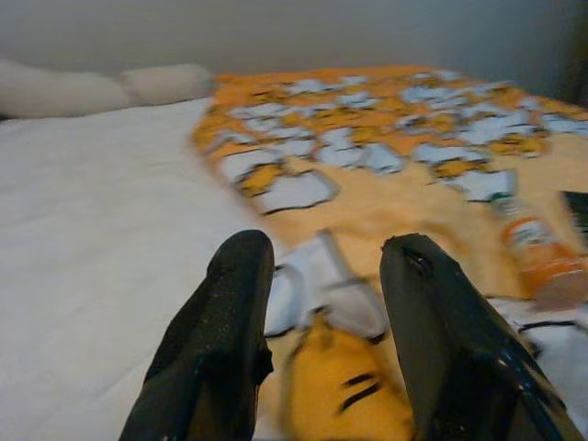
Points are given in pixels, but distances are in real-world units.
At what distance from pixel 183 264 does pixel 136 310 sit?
0.084m

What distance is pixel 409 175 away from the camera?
0.622 metres

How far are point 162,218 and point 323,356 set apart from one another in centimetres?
35.7

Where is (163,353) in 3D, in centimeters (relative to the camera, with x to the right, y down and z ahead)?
(-2.3, 2.2, 6.4)

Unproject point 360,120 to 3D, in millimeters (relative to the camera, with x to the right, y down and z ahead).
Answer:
(148, -244, 898)

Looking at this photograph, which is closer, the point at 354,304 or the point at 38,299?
the point at 354,304

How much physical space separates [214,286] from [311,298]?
0.324 metres

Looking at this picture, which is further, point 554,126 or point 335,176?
point 554,126

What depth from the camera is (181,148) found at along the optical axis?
0.837 meters

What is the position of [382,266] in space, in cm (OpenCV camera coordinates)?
(2.4, 1.3, 10.7)

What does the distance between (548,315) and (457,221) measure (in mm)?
124

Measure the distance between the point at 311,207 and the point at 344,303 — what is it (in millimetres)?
178

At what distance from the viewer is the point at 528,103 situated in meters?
0.891

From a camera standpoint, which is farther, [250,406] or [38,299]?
[38,299]

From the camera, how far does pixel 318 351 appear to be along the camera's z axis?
350 mm

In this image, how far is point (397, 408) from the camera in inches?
11.81

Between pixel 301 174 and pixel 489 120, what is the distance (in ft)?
1.650

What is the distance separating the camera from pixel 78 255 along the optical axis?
509 millimetres

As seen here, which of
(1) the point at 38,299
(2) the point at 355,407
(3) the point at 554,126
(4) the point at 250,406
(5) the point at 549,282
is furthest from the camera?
(3) the point at 554,126

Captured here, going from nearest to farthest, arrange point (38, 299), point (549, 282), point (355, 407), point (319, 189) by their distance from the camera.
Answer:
point (355, 407) < point (549, 282) < point (38, 299) < point (319, 189)

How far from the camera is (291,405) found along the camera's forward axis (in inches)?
12.57

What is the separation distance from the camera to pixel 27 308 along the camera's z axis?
1.394 feet

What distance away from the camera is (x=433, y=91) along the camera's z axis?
1.074m
